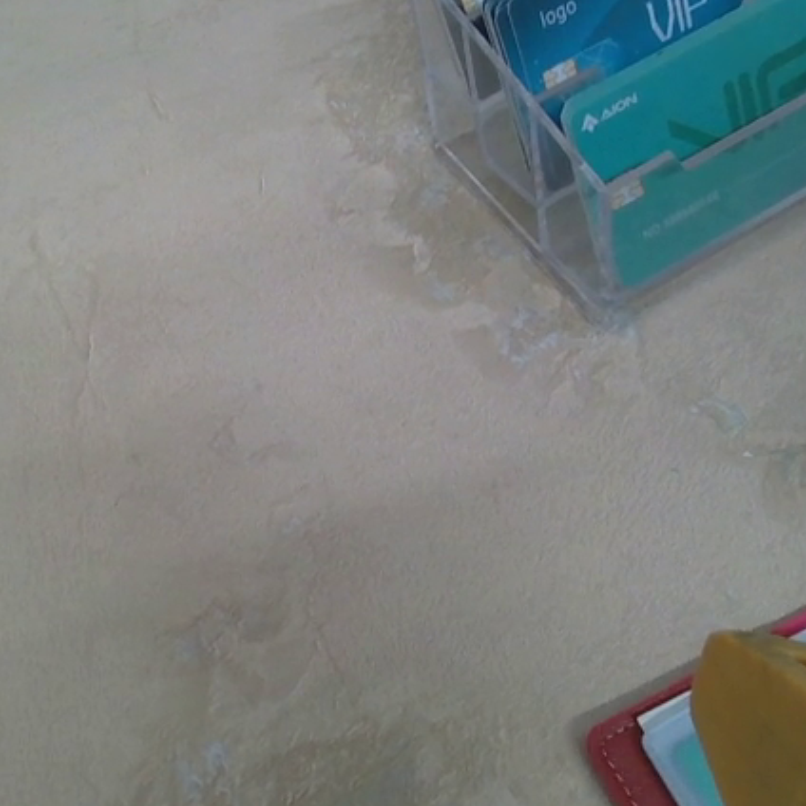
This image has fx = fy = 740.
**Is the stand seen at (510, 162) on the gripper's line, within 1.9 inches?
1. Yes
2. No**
2. No

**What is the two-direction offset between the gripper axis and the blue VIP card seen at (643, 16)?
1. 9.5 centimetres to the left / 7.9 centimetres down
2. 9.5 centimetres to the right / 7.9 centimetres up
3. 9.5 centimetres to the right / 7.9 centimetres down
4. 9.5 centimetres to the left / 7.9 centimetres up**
2. 9.5 centimetres to the right / 7.9 centimetres up

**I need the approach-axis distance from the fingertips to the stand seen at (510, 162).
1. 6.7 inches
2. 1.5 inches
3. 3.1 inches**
1. 6.7 inches

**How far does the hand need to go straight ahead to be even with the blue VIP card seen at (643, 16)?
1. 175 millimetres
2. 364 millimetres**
1. 175 millimetres

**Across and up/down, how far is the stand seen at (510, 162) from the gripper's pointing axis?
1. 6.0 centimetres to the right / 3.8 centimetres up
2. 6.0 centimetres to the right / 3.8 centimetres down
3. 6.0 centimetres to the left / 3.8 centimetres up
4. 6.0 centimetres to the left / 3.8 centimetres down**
1. 6.0 centimetres to the right / 3.8 centimetres up

